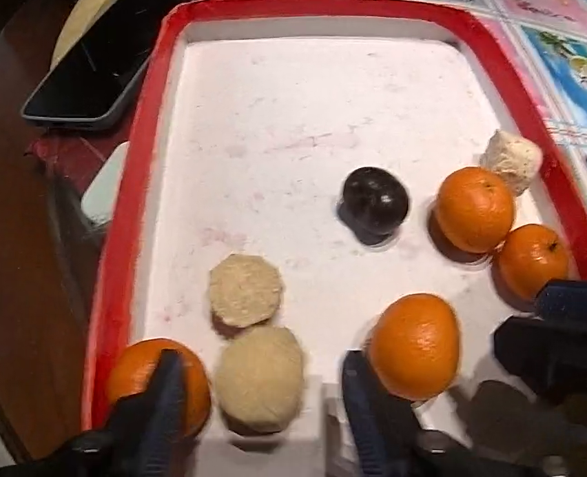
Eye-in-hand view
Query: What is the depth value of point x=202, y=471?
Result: 13.6 cm
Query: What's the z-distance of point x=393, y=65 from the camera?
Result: 24.8 cm
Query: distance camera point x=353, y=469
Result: 13.7 cm
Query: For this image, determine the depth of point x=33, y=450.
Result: 16.4 cm
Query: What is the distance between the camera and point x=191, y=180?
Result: 20.0 cm
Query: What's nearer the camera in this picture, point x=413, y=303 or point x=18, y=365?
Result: point x=413, y=303
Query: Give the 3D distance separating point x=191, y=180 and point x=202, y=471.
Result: 13.1 cm
